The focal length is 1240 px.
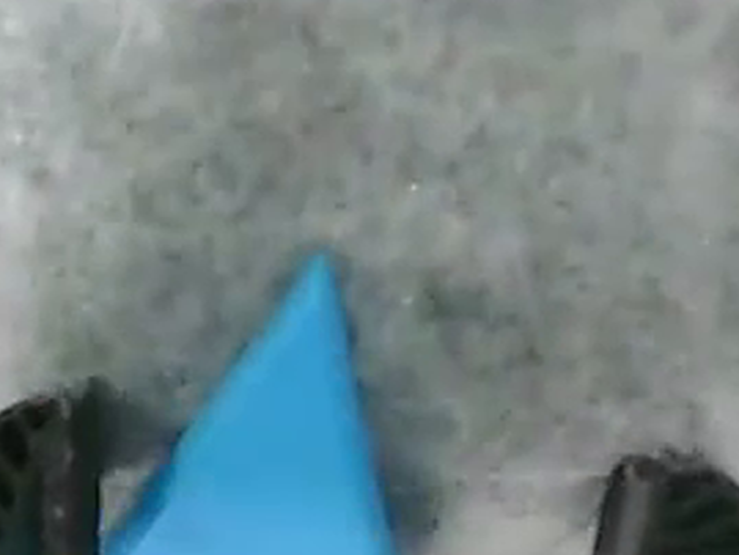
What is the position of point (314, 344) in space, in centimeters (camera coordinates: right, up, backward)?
(-0.5, -0.6, -10.5)

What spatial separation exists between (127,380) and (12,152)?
0.024m

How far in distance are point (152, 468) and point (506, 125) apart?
46 millimetres

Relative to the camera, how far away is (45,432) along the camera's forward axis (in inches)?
4.24

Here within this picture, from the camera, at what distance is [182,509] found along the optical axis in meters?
0.111

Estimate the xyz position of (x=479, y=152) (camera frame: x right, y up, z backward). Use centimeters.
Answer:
(0.9, 1.0, -10.3)

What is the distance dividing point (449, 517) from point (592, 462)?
0.014 metres

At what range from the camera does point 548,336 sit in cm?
11.2

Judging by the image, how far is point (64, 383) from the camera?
11.0cm

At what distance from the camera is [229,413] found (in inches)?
4.22

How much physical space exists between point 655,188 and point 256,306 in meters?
0.035

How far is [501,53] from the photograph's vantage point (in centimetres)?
10.0

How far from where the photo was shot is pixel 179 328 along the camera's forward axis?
109 mm

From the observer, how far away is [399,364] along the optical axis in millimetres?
112

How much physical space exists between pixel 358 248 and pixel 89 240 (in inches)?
0.91

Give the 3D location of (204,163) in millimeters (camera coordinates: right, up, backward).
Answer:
(-14, 9, -101)

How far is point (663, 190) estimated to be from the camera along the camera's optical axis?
0.106 meters
